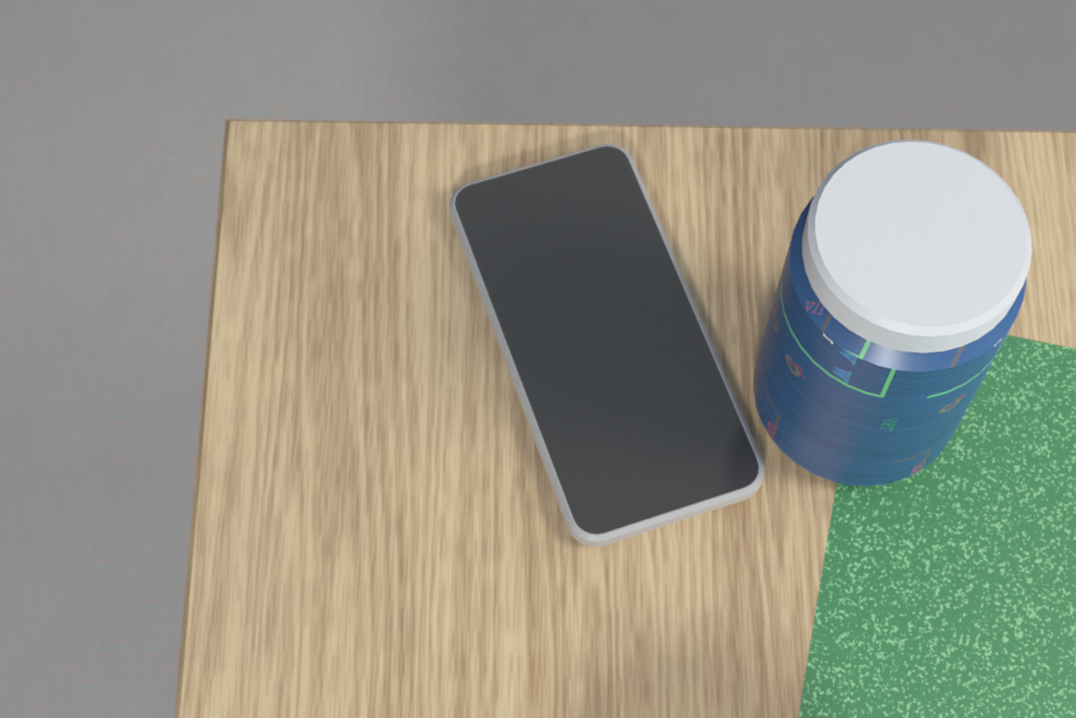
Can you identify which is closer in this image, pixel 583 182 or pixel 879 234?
pixel 879 234

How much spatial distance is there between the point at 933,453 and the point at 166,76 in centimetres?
100.0

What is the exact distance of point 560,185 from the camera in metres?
0.704

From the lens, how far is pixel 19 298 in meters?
1.433

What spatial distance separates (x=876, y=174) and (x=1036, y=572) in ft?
0.528

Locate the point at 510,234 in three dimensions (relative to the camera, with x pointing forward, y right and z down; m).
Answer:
(0.694, -0.010, -0.045)

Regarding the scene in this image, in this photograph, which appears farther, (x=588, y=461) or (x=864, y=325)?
(x=588, y=461)

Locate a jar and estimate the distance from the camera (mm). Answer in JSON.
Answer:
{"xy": [889, 310], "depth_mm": 561}

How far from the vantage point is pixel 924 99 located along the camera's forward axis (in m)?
1.524

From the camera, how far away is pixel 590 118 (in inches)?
59.47

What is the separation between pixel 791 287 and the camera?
589mm

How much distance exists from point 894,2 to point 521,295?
96.5 cm

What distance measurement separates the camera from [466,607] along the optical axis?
0.643 meters

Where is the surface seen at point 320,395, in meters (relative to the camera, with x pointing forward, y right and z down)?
(0.675, -0.076, 0.013)

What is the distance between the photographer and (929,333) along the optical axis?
1.834 feet

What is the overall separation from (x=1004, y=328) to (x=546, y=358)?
166 millimetres

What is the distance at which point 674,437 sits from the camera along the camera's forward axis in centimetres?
66.2

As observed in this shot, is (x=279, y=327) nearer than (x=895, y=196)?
No
